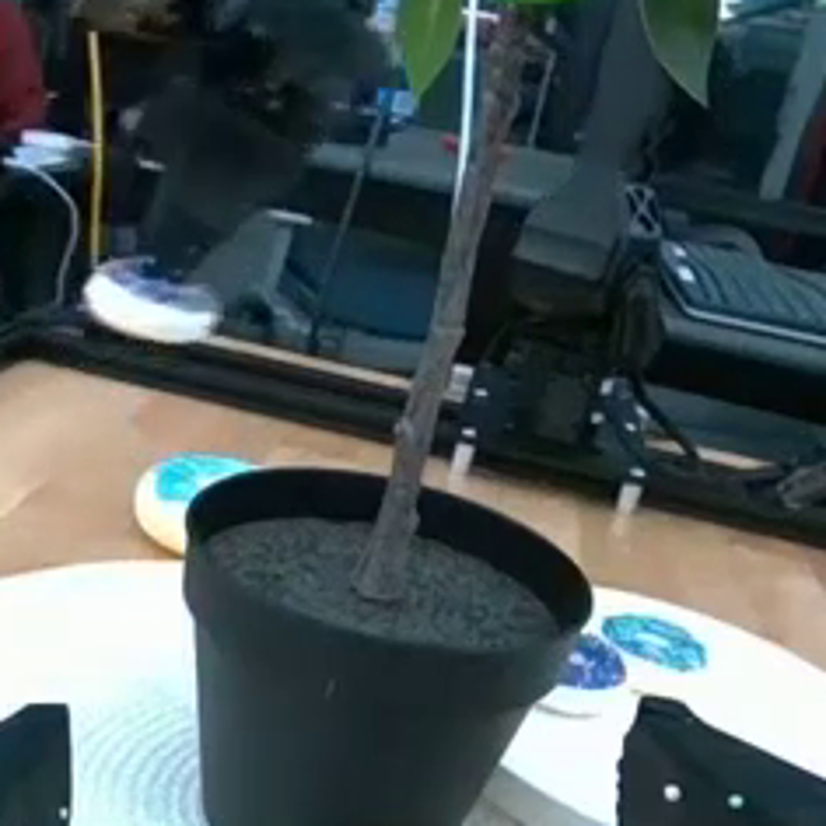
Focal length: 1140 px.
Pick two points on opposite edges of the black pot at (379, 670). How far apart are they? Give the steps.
Actual size ≈ 9.9 cm
Edge pixels: (201, 680), (554, 680)
Size in the image = 554 - 201 = 353 px
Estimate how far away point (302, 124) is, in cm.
42.4
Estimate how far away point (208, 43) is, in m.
0.42
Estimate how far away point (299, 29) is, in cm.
37.3
